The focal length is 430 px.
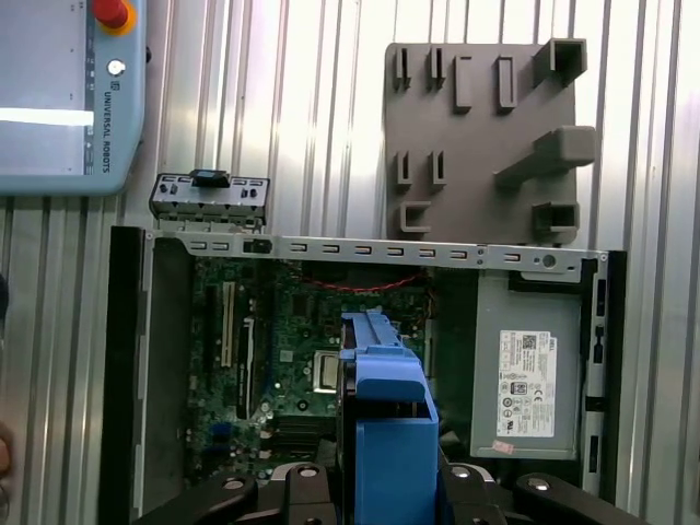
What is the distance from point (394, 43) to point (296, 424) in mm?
417

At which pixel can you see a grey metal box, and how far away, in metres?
(525, 373), 0.315 metres

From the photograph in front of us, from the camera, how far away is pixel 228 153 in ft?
1.528

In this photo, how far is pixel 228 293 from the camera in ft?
1.431

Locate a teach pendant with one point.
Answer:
(66, 98)

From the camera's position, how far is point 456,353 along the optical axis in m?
0.367

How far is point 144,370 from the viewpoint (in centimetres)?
29.9

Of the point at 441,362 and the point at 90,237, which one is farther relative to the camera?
the point at 90,237

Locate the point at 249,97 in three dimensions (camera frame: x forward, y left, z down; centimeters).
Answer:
(46.7, 10.9, -18.4)

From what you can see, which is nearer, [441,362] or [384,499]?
[384,499]

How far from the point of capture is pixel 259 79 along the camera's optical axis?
0.467 m

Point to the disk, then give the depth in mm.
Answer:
(383,406), 110 mm

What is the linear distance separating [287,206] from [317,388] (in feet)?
0.643

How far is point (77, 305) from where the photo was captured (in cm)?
46.2

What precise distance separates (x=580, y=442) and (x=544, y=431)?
0.026 meters

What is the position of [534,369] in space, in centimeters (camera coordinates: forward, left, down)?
(31.5, -13.4, 7.4)

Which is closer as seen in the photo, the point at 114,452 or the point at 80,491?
the point at 114,452

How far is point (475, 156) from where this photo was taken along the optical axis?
0.465 metres

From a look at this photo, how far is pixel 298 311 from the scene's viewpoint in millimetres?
449

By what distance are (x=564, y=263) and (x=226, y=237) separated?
23.5cm
